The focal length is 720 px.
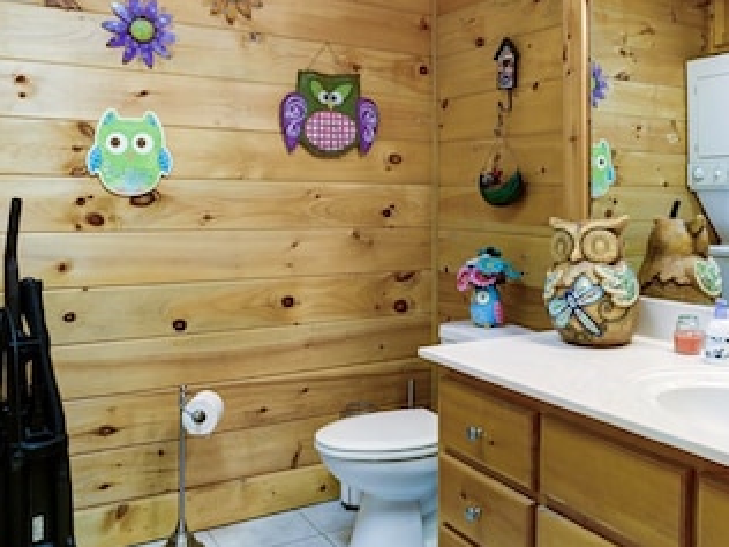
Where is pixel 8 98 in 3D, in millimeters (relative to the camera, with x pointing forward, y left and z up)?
(2261, 1091, 547)

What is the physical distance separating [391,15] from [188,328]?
4.74 feet

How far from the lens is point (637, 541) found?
4.14ft

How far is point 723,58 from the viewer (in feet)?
5.47

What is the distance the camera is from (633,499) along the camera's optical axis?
4.15ft

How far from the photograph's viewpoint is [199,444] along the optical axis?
2.64 m

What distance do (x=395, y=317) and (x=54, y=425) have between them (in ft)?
4.29

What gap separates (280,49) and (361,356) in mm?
1223

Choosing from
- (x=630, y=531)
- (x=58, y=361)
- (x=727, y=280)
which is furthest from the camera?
(x=58, y=361)

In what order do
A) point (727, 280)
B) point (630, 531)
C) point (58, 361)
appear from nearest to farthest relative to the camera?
point (630, 531) → point (727, 280) → point (58, 361)

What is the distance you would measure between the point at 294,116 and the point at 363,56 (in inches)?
15.3

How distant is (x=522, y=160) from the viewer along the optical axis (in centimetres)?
249

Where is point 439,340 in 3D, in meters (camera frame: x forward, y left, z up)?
(2.93, -0.31, -0.27)

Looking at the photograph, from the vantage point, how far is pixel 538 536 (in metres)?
1.50

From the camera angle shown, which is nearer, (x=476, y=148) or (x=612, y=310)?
(x=612, y=310)

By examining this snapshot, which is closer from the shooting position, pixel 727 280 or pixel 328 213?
pixel 727 280

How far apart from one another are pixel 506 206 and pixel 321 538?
1.34 meters

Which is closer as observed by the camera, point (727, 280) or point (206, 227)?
point (727, 280)

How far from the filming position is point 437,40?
2896 millimetres

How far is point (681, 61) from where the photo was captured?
176 cm

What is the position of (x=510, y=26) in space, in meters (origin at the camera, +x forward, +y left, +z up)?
(2.49, -0.53, 0.89)

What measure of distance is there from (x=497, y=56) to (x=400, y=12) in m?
0.52

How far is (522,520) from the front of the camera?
60.6 inches
